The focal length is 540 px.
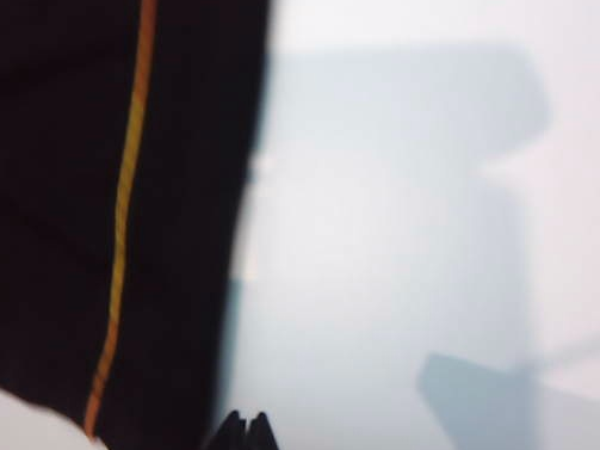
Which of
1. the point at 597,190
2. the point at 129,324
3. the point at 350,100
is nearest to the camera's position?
the point at 597,190

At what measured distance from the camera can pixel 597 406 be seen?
4.77 inches

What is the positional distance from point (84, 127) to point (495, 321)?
149 mm

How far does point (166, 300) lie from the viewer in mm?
177

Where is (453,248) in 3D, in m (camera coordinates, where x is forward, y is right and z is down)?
(0.135, 0.038, 0.006)

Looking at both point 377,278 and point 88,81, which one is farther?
point 88,81

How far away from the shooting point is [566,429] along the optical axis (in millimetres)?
124

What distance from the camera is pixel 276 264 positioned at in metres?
0.159

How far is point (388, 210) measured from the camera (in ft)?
0.468

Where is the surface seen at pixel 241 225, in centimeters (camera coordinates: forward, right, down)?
(16.3, -1.8, 0.0)

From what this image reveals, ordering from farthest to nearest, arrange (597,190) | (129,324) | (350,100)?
(129,324) → (350,100) → (597,190)

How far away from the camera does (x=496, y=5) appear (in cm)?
13.1

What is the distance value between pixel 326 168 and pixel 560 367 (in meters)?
0.076

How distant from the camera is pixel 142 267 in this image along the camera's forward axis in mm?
182

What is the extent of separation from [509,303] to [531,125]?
0.138 ft

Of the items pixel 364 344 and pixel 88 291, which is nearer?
pixel 364 344

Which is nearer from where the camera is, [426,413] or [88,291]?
[426,413]

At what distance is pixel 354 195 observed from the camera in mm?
147

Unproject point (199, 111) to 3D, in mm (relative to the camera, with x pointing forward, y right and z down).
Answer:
(169, -31, -35)

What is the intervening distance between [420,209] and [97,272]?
0.117 meters

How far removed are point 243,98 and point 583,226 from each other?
9.7cm

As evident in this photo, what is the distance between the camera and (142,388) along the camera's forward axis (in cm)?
18.2

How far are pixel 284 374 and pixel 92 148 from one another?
103mm
